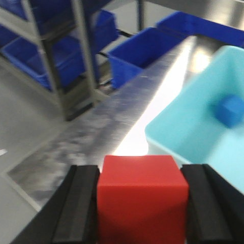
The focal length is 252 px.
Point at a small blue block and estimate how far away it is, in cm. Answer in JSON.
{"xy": [230, 110], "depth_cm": 39.5}
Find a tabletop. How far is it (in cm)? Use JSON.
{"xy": [103, 132], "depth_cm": 41.1}
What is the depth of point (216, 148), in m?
0.38
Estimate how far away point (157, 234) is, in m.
0.10
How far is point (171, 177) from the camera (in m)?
0.10
